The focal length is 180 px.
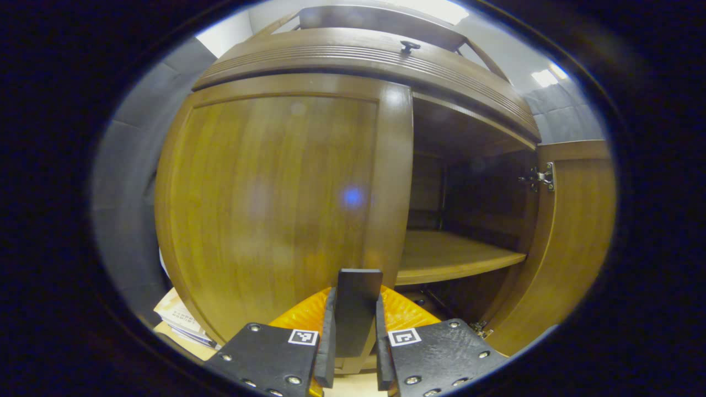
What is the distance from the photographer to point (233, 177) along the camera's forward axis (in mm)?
126

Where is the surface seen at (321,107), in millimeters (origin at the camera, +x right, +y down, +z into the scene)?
(-27, -93, 135)

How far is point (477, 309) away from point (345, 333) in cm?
39.0

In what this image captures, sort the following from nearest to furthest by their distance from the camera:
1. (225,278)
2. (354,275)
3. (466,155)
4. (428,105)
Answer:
(354,275), (225,278), (428,105), (466,155)

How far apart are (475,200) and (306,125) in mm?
436

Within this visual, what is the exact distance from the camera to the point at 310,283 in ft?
0.445

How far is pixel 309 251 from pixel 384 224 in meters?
0.066

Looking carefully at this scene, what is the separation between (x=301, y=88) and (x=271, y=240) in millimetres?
160

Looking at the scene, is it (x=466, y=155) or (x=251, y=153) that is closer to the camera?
(x=251, y=153)

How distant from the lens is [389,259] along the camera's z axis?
14.0 cm

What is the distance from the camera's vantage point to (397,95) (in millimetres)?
143

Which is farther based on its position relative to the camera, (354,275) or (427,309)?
(427,309)

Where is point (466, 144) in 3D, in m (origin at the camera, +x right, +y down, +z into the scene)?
(0.249, -0.137, 0.305)

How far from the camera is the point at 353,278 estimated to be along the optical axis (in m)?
0.099

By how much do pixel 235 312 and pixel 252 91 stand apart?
272mm

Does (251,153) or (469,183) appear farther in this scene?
(469,183)

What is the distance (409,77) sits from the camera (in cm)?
15.5

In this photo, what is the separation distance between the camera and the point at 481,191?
35.3 cm

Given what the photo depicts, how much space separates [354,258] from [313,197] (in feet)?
0.217

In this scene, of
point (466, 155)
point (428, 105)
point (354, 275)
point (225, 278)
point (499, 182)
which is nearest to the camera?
point (354, 275)

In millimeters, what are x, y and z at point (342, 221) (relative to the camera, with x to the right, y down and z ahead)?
(-8, 19, 138)

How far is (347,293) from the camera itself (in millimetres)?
98

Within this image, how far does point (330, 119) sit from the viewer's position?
5.36 inches
